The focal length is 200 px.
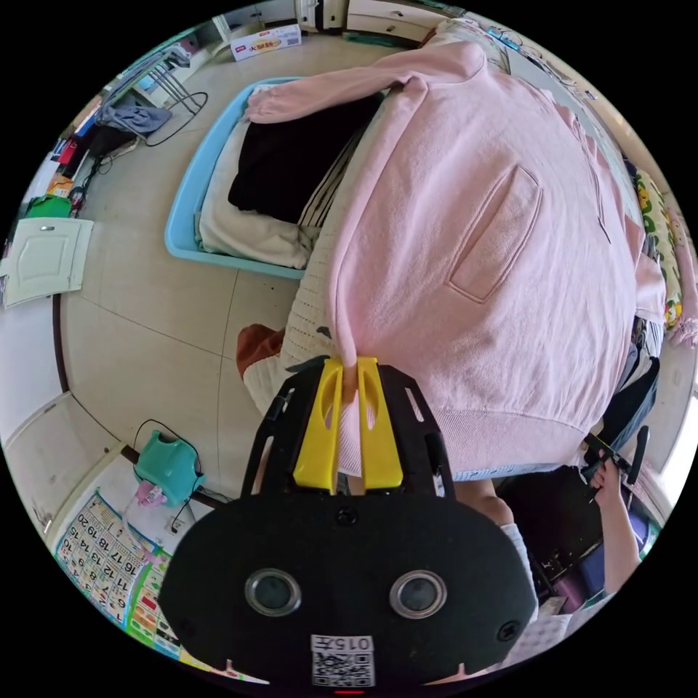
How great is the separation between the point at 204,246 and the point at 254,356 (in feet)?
1.078

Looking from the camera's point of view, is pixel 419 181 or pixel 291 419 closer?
pixel 291 419

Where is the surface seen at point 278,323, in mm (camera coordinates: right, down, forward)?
(-236, -105, 616)

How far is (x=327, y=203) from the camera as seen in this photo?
316 mm

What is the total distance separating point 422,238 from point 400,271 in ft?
0.110

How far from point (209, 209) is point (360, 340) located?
488 mm

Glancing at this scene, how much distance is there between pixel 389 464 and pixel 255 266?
0.374 metres

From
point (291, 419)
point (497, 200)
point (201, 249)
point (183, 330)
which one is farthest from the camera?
point (183, 330)

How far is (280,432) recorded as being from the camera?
0.248 ft

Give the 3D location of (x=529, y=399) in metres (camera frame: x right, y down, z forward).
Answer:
(0.192, 0.046, 0.169)

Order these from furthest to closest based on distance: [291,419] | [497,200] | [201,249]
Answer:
1. [201,249]
2. [497,200]
3. [291,419]

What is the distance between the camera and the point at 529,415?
178 millimetres

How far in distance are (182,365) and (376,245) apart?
82.0cm

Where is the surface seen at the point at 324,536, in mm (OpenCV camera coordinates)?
(-7, 47, 40)

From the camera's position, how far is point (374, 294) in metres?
0.151

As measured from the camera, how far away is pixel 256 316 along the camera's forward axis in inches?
23.85

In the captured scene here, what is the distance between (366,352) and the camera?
0.528 ft

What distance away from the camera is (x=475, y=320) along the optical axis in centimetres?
13.8

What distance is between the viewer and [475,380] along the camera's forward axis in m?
0.153

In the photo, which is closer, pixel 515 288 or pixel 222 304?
pixel 515 288

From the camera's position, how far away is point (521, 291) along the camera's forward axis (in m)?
0.127

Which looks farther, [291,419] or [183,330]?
[183,330]

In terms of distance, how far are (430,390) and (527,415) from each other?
14.7cm
